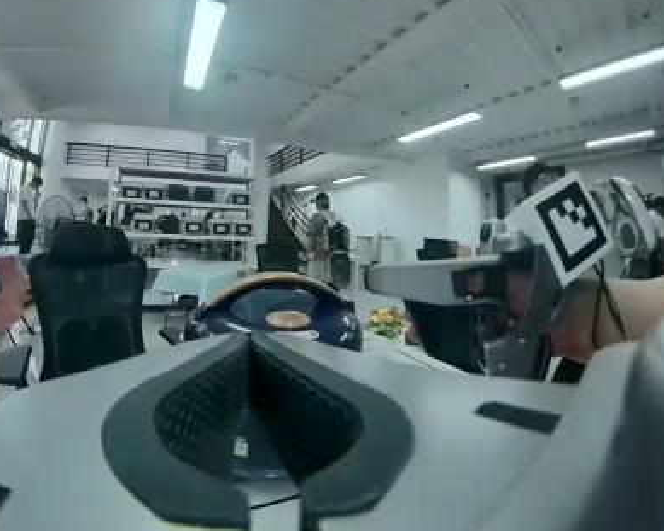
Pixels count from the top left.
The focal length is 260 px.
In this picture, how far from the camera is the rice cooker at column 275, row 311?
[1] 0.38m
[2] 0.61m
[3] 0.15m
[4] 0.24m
1
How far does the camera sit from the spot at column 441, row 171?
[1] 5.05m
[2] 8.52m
1
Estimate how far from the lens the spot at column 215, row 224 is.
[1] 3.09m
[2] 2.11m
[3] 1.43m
1
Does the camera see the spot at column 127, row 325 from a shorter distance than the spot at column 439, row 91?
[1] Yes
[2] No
1
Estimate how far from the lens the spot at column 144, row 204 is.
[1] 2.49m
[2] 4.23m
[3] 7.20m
1
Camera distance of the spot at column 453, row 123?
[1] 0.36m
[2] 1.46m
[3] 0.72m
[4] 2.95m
4
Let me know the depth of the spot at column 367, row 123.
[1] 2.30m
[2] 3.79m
2
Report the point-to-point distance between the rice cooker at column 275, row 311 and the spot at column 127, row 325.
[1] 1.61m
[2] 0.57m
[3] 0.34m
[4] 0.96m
4
